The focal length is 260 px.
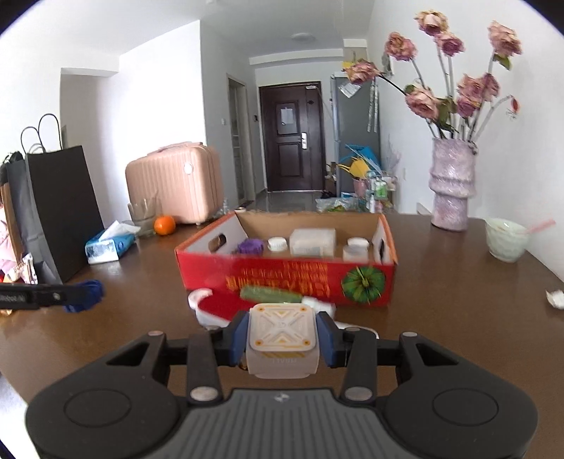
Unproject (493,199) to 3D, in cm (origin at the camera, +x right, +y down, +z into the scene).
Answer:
(67.2, -17.9, 62.6)

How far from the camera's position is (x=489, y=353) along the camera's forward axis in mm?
225

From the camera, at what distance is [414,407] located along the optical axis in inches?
1.87

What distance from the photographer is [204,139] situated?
2711mm

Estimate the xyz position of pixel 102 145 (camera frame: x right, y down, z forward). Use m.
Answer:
(-2.659, -1.611, 2.922)

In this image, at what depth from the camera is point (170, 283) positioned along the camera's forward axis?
44.5 centimetres

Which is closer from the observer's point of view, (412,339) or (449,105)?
(412,339)

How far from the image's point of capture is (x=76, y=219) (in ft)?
1.742

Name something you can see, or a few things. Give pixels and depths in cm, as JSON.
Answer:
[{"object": "vase", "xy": [451, 183], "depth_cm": 54.6}, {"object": "red box", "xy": [282, 279], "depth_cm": 35.8}, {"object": "bowl", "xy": [505, 238], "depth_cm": 39.0}]

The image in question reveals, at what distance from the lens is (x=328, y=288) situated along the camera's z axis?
34.5 cm

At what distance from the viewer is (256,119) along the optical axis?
4.398m

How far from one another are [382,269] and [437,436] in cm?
29.2

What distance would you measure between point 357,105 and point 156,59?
8.547 feet

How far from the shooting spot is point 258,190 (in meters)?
4.779

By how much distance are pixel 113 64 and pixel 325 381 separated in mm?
4202

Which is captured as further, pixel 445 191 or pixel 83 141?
pixel 83 141

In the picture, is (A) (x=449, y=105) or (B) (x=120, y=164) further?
(B) (x=120, y=164)

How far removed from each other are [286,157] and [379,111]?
2398mm
